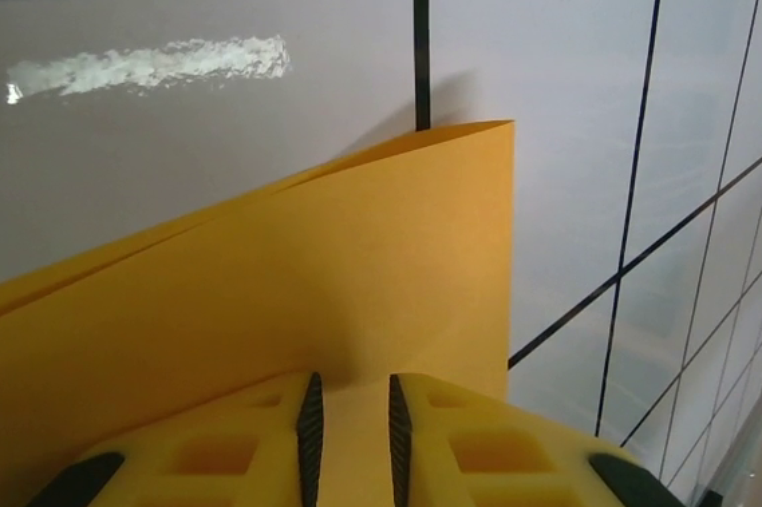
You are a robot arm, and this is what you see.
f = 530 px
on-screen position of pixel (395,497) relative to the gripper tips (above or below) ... Below.
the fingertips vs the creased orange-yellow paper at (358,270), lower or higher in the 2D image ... Lower.
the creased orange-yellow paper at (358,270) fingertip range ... 23 mm.
